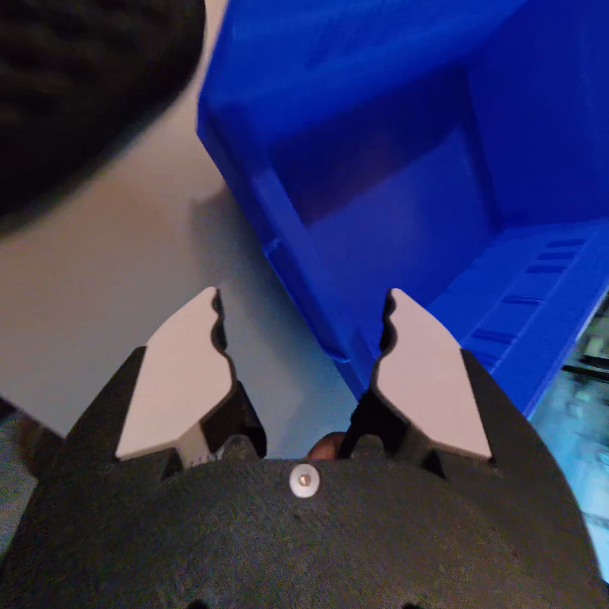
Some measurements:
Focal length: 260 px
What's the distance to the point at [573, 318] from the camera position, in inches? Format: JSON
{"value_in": 6.8}
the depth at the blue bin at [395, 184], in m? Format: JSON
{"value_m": 0.221}
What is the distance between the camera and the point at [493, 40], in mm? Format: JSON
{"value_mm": 227}
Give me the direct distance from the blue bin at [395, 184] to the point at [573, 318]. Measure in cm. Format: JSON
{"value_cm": 16.0}
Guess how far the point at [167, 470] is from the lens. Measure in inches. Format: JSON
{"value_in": 2.2}
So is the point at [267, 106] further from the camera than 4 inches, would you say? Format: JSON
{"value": true}
